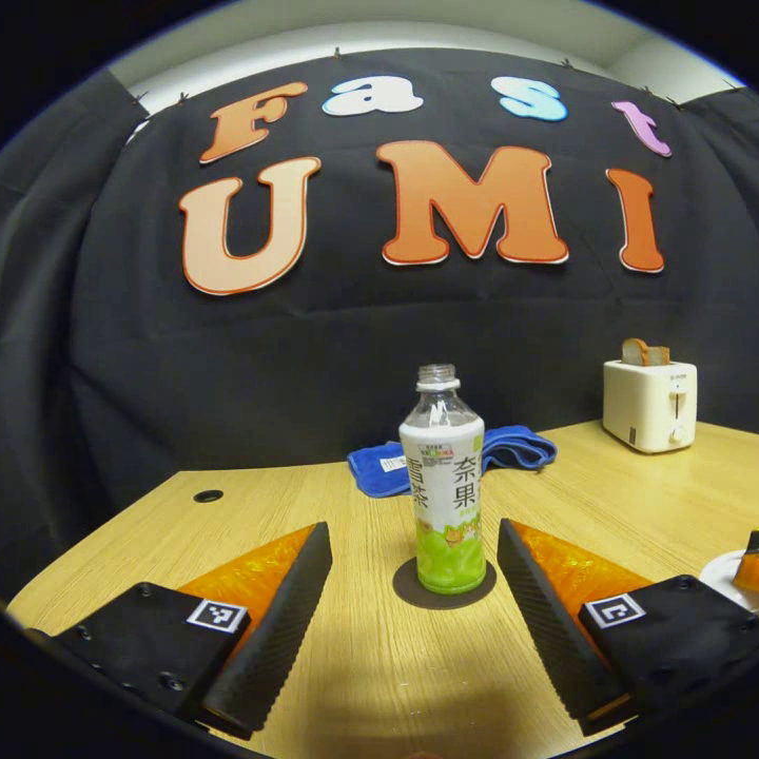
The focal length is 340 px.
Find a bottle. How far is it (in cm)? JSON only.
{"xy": [444, 428], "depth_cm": 20.1}
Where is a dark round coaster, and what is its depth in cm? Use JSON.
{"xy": [411, 591], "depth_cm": 23.3}
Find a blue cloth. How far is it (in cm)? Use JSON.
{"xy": [519, 449], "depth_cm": 48.4}
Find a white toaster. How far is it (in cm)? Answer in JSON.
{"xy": [649, 404], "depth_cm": 43.8}
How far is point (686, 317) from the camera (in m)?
0.532
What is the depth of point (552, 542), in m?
0.117
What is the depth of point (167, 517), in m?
0.361
